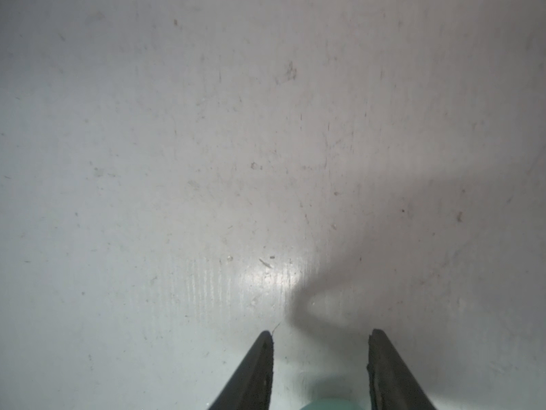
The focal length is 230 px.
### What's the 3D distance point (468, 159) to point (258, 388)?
0.099m.

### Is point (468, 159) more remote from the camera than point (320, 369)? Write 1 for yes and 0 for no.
0

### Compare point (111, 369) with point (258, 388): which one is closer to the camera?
Point (258, 388).

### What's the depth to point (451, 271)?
0.078m.

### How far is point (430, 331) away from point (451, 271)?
0.024m.

